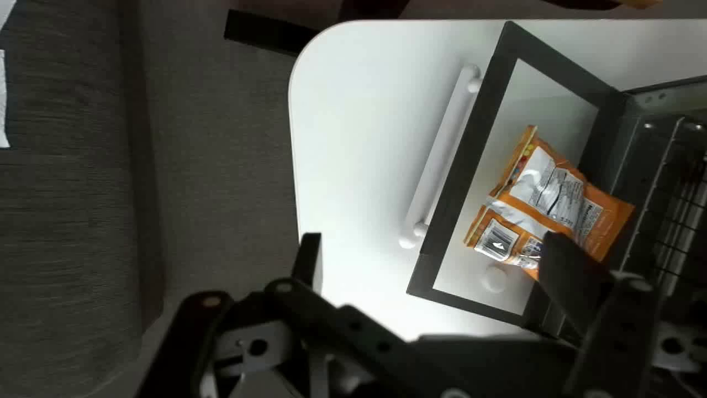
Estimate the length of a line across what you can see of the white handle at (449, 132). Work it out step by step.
Real size ≈ 19.9 cm
Endpoints: (407, 248), (475, 65)
Apparent size = √((475 − 407)² + (248 − 65)²) = 195 px
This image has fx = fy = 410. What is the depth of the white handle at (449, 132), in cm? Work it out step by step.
Depth = focal length × real size ÷ apparent size = 410 × 19.9 ÷ 195 = 41.8 cm
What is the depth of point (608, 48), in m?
0.471
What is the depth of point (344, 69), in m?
0.411
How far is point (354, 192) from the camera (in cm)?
42.3
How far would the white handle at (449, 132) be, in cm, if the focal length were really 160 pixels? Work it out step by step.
Depth = focal length × real size ÷ apparent size = 160 × 19.9 ÷ 195 = 16.3 cm
